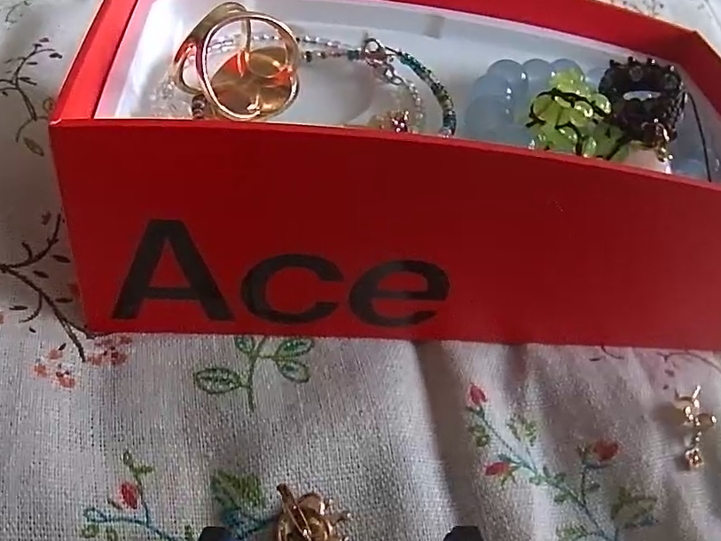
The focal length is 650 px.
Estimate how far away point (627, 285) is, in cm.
14.1
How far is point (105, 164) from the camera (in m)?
0.103
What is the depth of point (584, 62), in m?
0.171
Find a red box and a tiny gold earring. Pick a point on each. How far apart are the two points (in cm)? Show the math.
Red box: at (200, 225), depth ≈ 11.7 cm
Tiny gold earring: at (309, 525), depth ≈ 12.1 cm
Gap across the image ≈ 6.0 cm
Depth gap = 12.1 - 11.7 = 0.4 cm
Distance = √(gap across the image² + depth gap²) = √(6.0² + 0.4²) = 6.0 cm
